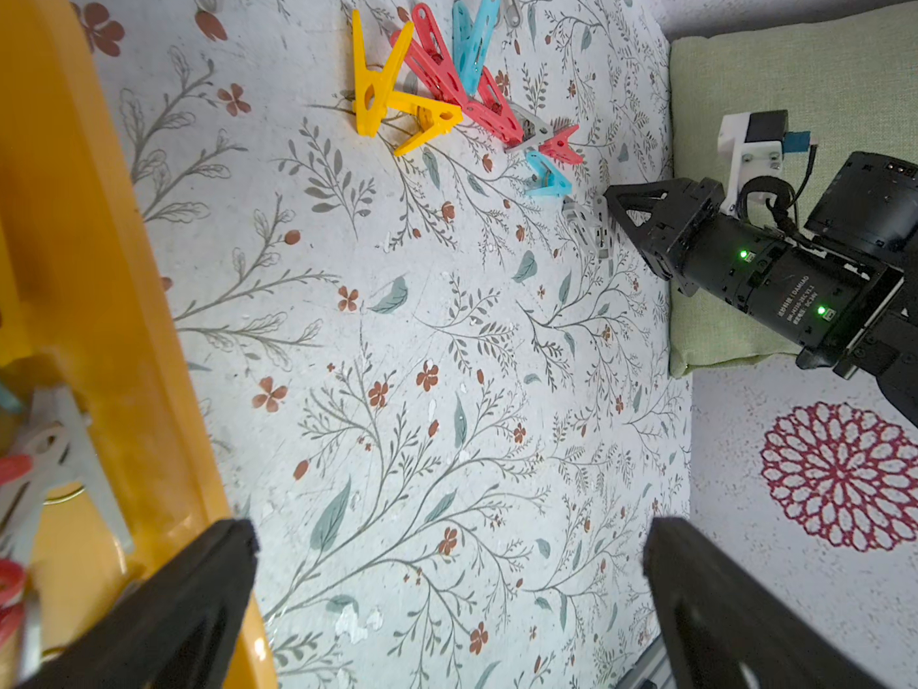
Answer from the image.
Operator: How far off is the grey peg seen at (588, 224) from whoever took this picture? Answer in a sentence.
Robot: Relative to the camera, the grey peg seen at (588, 224) sits at a depth of 40.9 centimeters.
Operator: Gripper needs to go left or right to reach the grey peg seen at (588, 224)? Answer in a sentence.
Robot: To line up with the grey peg seen at (588, 224), the gripper must shift right.
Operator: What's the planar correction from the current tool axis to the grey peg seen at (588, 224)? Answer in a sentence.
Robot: It's 12.0 centimeters right and 4.2 centimeters down in the gripper's frame.
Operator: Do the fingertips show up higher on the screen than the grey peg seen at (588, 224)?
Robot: No.
